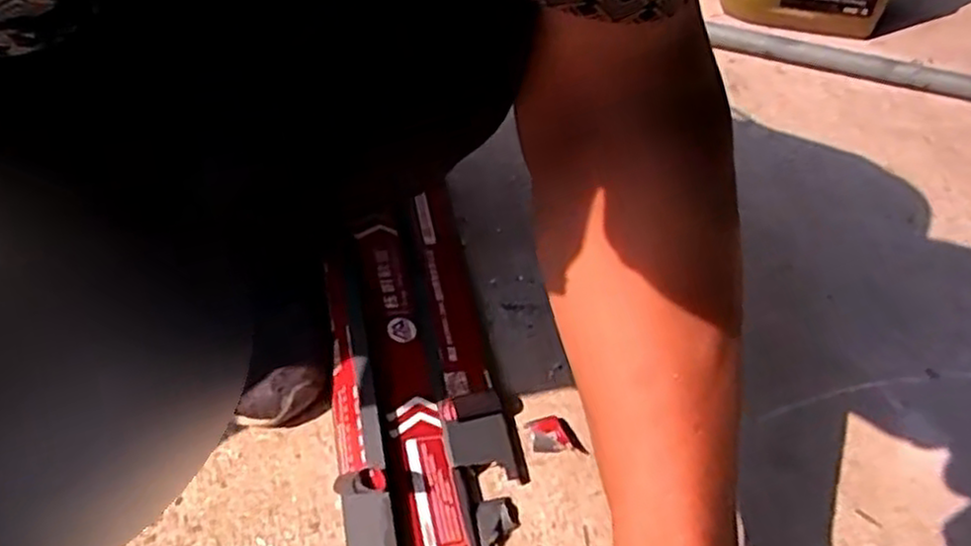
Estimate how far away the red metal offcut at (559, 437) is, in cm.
51.8
